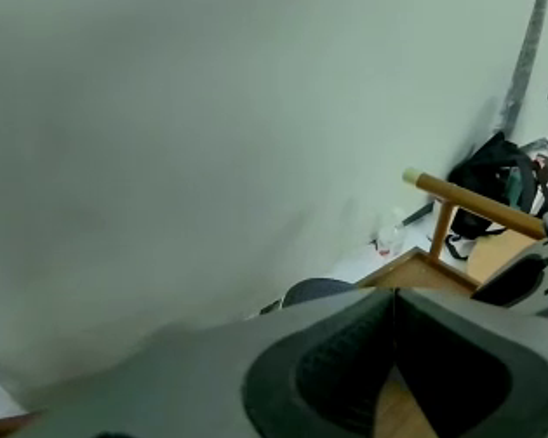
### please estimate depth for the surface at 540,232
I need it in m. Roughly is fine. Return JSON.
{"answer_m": 0.21}

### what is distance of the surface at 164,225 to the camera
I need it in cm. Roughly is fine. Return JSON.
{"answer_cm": 36}

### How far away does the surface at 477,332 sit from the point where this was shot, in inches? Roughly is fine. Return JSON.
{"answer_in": 2}

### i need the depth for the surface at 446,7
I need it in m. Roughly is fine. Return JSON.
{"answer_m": 0.38}

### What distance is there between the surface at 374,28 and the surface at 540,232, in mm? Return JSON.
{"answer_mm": 417}

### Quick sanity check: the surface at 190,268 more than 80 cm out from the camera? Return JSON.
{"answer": false}

